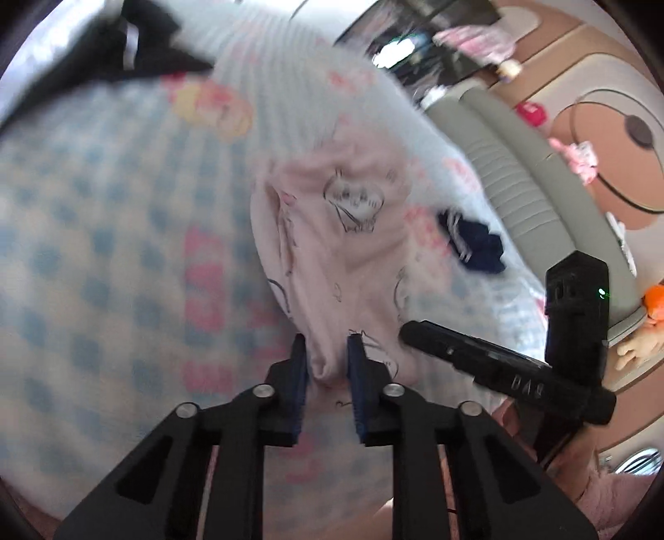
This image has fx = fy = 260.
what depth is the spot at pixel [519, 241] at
The depth of the spot at pixel [519, 241] is 0.785 m.

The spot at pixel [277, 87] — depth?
The spot at pixel [277, 87] is at a depth of 0.322 m.

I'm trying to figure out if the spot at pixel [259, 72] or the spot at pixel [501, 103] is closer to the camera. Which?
Of the spot at pixel [259, 72] and the spot at pixel [501, 103], the shallower in depth is the spot at pixel [259, 72].

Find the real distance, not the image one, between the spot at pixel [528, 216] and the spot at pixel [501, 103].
From the spot at pixel [528, 216] to the spot at pixel [501, 103] it is 0.746 m.

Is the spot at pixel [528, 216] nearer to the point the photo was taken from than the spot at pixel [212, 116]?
no

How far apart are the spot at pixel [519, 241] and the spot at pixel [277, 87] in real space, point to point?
A straight line from the spot at pixel [519, 241] to the spot at pixel [277, 87] would be 0.961 m long.

